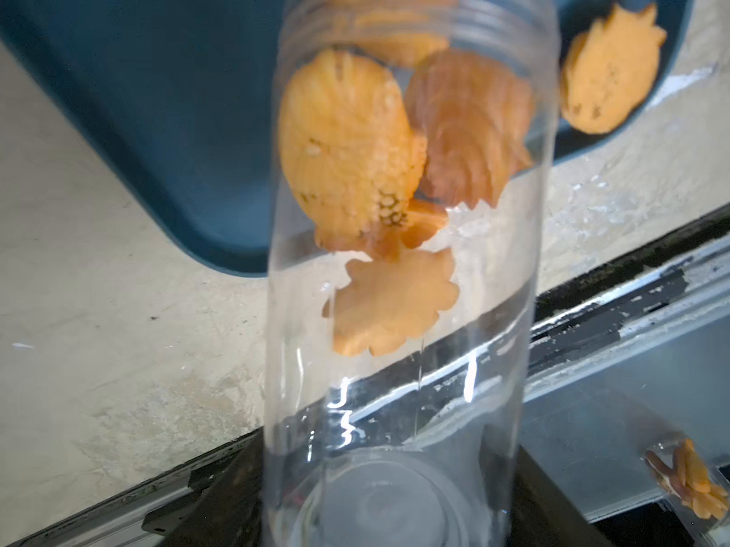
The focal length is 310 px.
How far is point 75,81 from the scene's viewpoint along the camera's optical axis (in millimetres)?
109

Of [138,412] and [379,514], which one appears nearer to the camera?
[379,514]

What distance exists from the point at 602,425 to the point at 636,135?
0.999 ft

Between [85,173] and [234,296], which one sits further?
[234,296]

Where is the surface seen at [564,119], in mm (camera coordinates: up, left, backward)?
(66, -92, -135)

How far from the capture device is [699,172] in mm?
162

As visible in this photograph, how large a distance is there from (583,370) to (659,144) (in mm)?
180

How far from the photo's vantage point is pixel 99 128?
11.5cm

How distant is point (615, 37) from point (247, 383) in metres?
0.26

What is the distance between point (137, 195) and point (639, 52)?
0.662 feet

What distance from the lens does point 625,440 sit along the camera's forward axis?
1.149 feet

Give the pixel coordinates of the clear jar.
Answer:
[402, 331]

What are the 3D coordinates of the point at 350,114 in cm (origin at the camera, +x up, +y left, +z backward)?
(3.3, 0.3, -6.8)

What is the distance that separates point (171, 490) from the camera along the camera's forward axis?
287 mm

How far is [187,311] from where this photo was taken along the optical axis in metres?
0.18

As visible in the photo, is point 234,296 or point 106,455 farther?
point 106,455

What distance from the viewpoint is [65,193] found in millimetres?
136

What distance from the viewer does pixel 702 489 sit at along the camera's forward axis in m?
0.33
